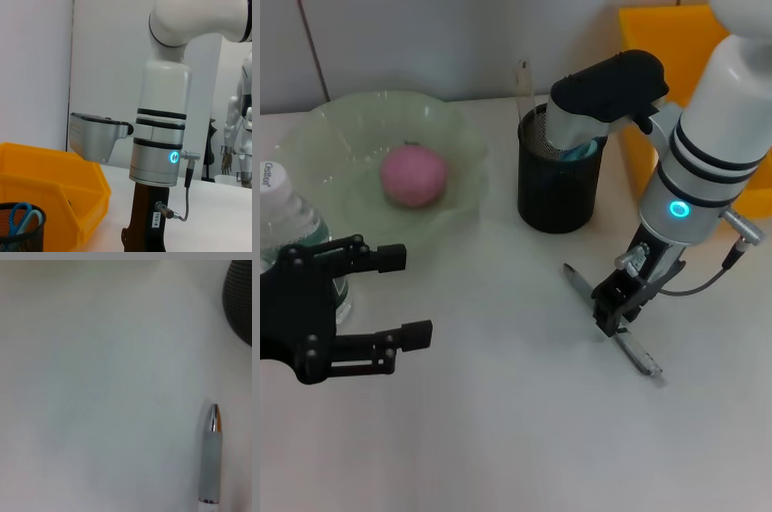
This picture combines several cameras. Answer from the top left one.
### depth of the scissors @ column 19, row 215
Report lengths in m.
0.403 meters

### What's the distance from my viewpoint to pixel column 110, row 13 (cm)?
83.4 centimeters

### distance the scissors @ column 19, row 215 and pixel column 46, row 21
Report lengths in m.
0.484 meters

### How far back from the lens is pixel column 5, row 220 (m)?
0.401 meters

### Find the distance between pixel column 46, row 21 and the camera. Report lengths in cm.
73.4 centimeters

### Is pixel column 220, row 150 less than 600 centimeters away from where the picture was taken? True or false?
true

